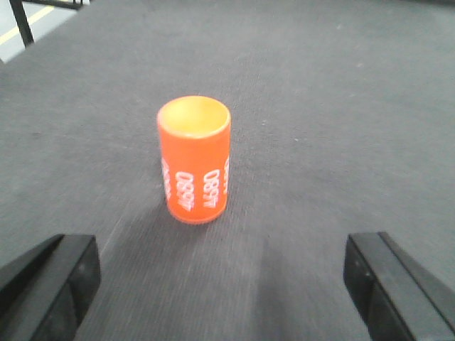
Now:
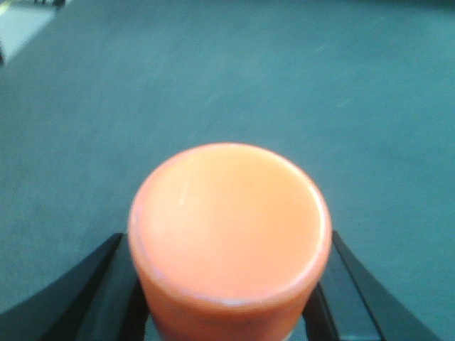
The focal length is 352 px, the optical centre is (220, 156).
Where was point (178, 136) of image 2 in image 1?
[211, 80]
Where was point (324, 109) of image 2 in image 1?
[342, 69]
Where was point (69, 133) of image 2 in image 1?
[116, 72]
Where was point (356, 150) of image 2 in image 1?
[371, 97]
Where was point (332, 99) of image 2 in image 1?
[349, 62]
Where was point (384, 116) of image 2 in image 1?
[396, 76]
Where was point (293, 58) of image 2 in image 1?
[314, 33]
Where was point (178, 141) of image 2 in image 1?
[211, 82]
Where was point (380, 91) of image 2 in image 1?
[392, 59]
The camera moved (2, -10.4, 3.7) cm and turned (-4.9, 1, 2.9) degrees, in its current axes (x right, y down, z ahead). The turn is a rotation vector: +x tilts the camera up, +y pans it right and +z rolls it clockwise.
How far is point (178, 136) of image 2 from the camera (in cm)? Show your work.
Same point in image 1: (211, 80)
Lens distortion: small
With the camera's turn undone = (211, 80) rotated by (4.9, -1, -2.9) degrees = (200, 48)
Disparity in y = 48 - 136 = -88 px
Pixels from centre = 48 - 156 = -108 px
Depth = (focal length × move down - pixels from centre × move ahead) / disparity = (352 × (-10.4) - (-108) × 3.7) / (-88) = (-3660.8 - (-399.6)) / (-88) = -3261.2 / (-88) = 37.1 cm
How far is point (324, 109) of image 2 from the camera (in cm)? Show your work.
Same point in image 1: (342, 69)
Lens distortion: small
With the camera's turn undone = (342, 69) rotated by (4.9, -1, -2.9) degrees = (333, 31)
Disparity in y = 31 - 109 = -78 px
Pixels from centre = 31 - 156 = -125 px
Depth = (focal length × move down - pixels from centre × move ahead) / disparity = (352 × (-10.4) - (-125) × 3.7) / (-78) = (-3660.8 - (-462.5)) / (-78) = -3198.3 / (-78) = 41.0 cm
